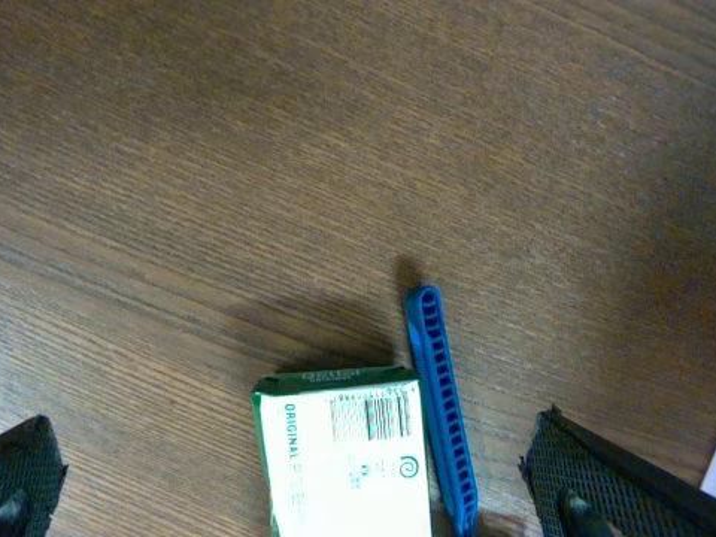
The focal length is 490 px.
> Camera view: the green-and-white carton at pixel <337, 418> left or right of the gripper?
Right, I think.
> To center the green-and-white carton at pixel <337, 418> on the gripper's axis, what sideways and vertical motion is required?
It's 0.5 inches right and 1.5 inches down.
